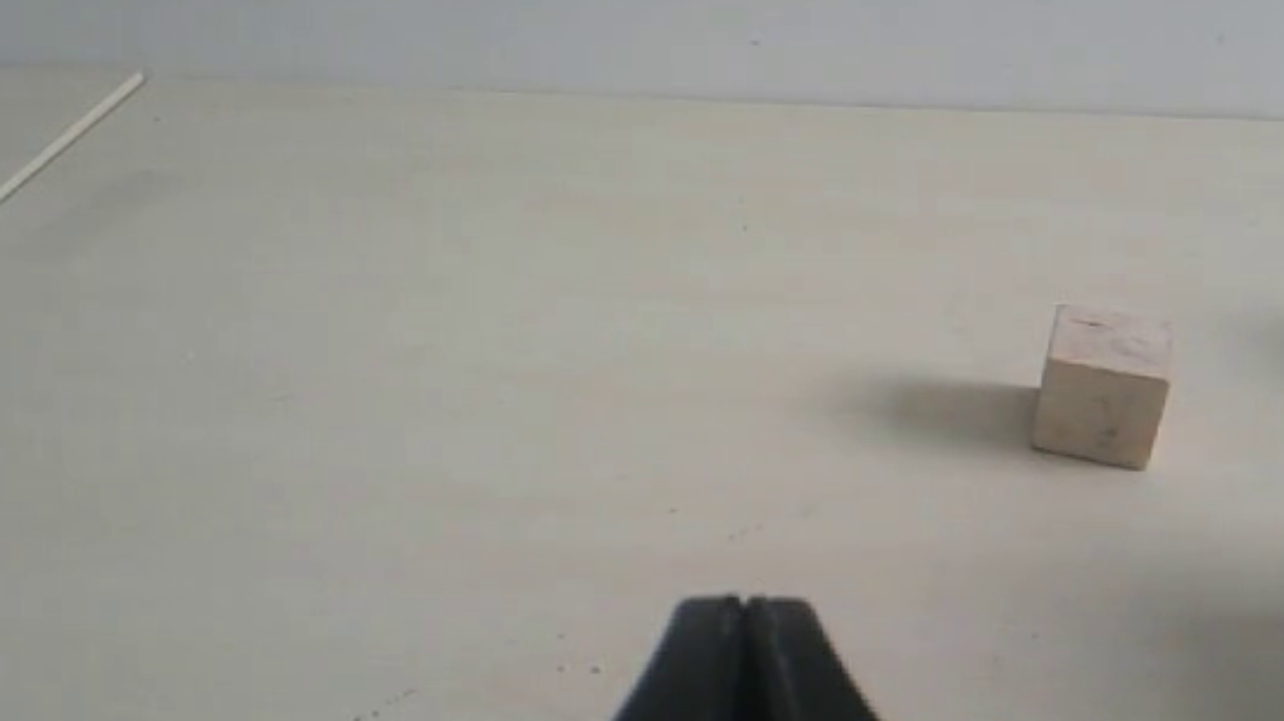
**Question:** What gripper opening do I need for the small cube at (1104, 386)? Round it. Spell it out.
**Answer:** Four centimetres.

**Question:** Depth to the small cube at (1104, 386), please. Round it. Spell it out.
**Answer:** Forty centimetres.

